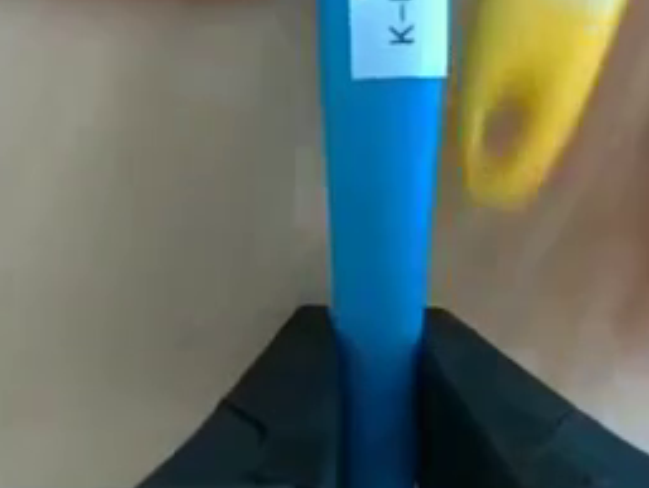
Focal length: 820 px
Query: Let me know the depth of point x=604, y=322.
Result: Point x=604, y=322 lies at roughly 0.127 m from the camera.
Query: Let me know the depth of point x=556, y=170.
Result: Point x=556, y=170 lies at roughly 0.119 m from the camera.
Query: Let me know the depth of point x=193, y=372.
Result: Point x=193, y=372 lies at roughly 0.110 m from the camera.
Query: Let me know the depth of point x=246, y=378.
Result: Point x=246, y=378 lies at roughly 0.083 m from the camera.
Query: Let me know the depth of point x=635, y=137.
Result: Point x=635, y=137 lies at roughly 0.122 m from the camera.
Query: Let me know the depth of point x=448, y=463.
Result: Point x=448, y=463 lies at roughly 0.086 m from the camera.
